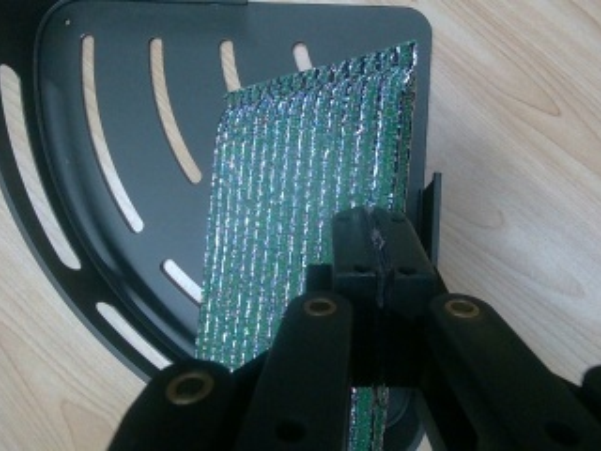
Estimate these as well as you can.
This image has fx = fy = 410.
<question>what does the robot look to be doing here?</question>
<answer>It seems to be picking up a flat item from a corner rack or putting it there.</answer>
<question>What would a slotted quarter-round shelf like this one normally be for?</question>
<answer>Holding toiletries or other small items in a corner</answer>
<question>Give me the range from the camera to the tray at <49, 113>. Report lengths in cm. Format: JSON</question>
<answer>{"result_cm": 23}</answer>
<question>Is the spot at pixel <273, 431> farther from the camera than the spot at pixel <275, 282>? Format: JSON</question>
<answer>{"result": false}</answer>
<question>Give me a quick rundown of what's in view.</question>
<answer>A black gripper is at the bottom of the frame, over a flat green and silver ribbed pad. The pad lies on a black quarter-round tray with slotted openings. Underneath is a light wood-grain surface.</answer>
